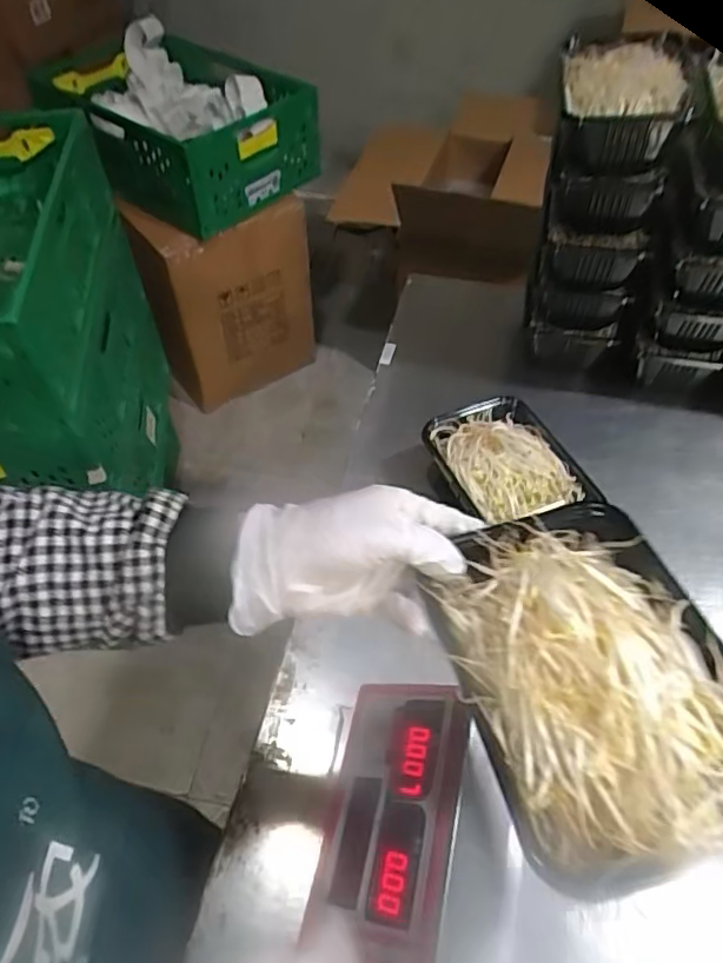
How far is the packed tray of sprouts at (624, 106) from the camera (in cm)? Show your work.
Opposite edges: (623, 39), (623, 174)
Physical span ≈ 12.7 cm
Span in the image = 174 - 39 = 135 px
Focal length ≈ 660 px
Depth = focal length · physical span / span in the image = 660 · 12.7 / 135 = 62.1 cm
